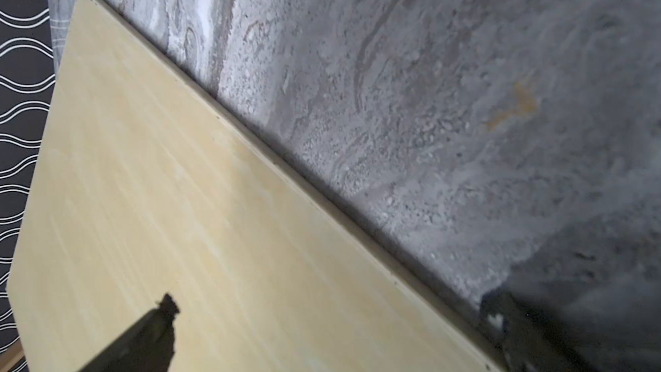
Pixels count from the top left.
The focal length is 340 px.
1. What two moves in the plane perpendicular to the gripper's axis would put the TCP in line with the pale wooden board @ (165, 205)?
Shift 10.1 cm left and 3.1 cm down.
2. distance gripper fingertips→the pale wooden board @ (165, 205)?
Distance from the fingertips to the pale wooden board @ (165, 205): 14.1 cm.
